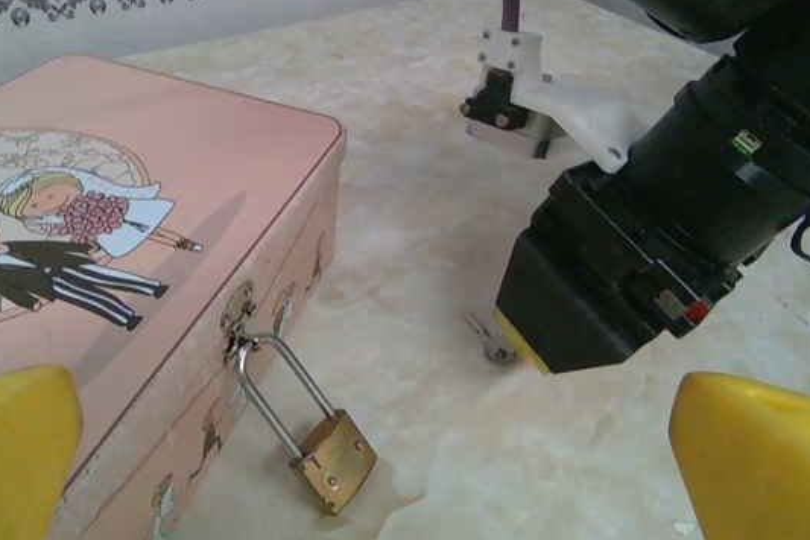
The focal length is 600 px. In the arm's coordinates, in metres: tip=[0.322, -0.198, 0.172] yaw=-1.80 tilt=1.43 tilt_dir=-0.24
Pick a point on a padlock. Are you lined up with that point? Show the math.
Padlock: pixel (335, 460)
Where the gripper would land if lowered straight down: below the image
Gap right in the image: about -0.002 m
Gap up in the image: about 0.070 m
Image right, in the arm's axes = (cos(yaw), sin(yaw)) = (cos(-1.80), sin(-1.80)) = (-0.227, -0.974)
Image up, in the arm's axes = (-sin(yaw), cos(yaw)) = (0.974, -0.227)
Move = gap right * image right + gap up * image up = -0.002 * (-0.227, -0.974) + 0.070 * (0.974, -0.227) = (0.069, -0.014) m
Target = tip + move = (0.322, -0.198) + (0.069, -0.014) = (0.391, -0.212) m
Length of the move = sqrt(0.069^2 + (-0.014)^2) = 0.070 m
Lined up (within 0.02 m)? 0.070 >= 0.02, so no
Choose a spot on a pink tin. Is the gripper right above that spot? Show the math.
Pink tin: pixel (94, 215)
Where the gripper would land if lowered straight down: below the image
Gap right in the image: about -0.103 m
Gap up in the image: about 0.125 m
Image right, in the arm's axes = (cos(yaw), sin(yaw)) = (cos(-1.80), sin(-1.80)) = (-0.227, -0.974)
Image up, in the arm's axes = (-sin(yaw), cos(yaw)) = (0.974, -0.227)
Move = gap right * image right + gap up * image up = -0.103 * (-0.227, -0.974) + 0.125 * (0.974, -0.227) = (0.145, 0.072) m
Target = tip + move = (0.322, -0.198) + (0.145, 0.072) = (0.467, -0.126) m
Length of the move = sqrt(0.145^2 + 0.072^2) = 0.162 m
Lined up (within 0.02 m)? 0.162 >= 0.02, so no
